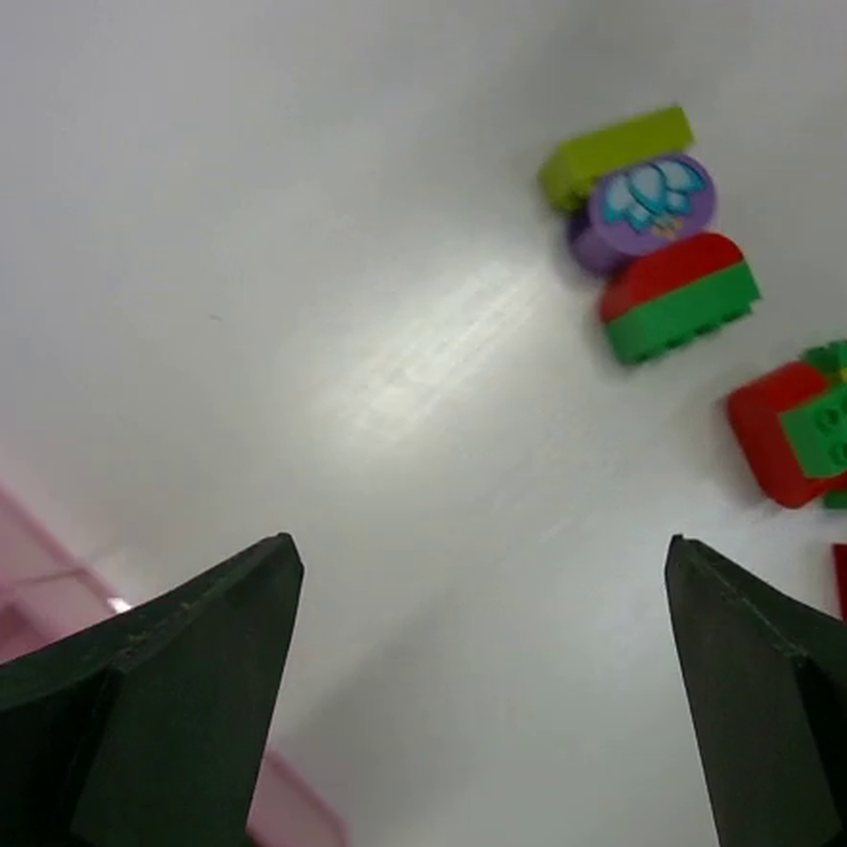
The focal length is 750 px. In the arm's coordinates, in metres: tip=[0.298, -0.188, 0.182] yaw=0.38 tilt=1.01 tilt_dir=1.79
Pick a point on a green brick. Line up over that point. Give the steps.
Green brick: at (832, 432)
Where the gripper would land: (395, 553)
Gap right in the picture ≈ 0.178 m
Gap up in the picture ≈ 0.049 m
Picture right, in the arm's axes = (cos(yaw), sin(yaw)) = (cos(0.38), sin(0.38)) = (0.929, 0.371)
Picture up, in the arm's axes = (-sin(yaw), cos(yaw)) = (-0.371, 0.929)
Move = gap right × picture right + gap up × picture up = 0.178 × (0.929, 0.371) + 0.049 × (-0.371, 0.929) = (0.147, 0.112) m
New position = tip + move = (0.298, -0.188) + (0.147, 0.112) = (0.445, -0.076) m
Length of the move = √(0.147² + 0.112²) = 0.185 m
Lined up before the move (within 0.02 m)? 0.185 ≥ 0.02, so no
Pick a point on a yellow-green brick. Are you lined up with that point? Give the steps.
Yellow-green brick: at (593, 154)
Where the gripper would land: (395, 553)
Gap right in the picture ≈ 0.079 m
Gap up in the picture ≈ 0.169 m
Picture right, in the arm's axes = (cos(yaw), sin(yaw)) = (cos(0.38), sin(0.38)) = (0.929, 0.371)
Picture up, in the arm's axes = (-sin(yaw), cos(yaw)) = (-0.371, 0.929)
Move = gap right × picture right + gap up × picture up = 0.079 × (0.929, 0.371) + 0.169 × (-0.371, 0.929) = (0.011, 0.186) m
New position = tip + move = (0.298, -0.188) + (0.011, 0.186) = (0.309, -0.002) m
Length of the move = √(0.011² + 0.186²) = 0.186 m
Lined up (within 0.02 m)? 0.186 ≥ 0.02, so no
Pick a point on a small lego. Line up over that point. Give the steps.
Small lego: at (656, 202)
Where the gripper would land: (395, 553)
Gap right in the picture ≈ 0.109 m
Gap up in the picture ≈ 0.151 m
Picture right, in the arm's axes = (cos(yaw), sin(yaw)) = (cos(0.38), sin(0.38)) = (0.929, 0.371)
Picture up, in the arm's axes = (-sin(yaw), cos(yaw)) = (-0.371, 0.929)
Move = gap right × picture right + gap up × picture up = 0.109 × (0.929, 0.371) + 0.151 × (-0.371, 0.929) = (0.045, 0.181) m
New position = tip + move = (0.298, -0.188) + (0.045, 0.181) = (0.343, -0.007) m
Length of the move = √(0.045² + 0.181²) = 0.187 m
Lined up before the move (within 0.02 m)? 0.187 ≥ 0.02, so no
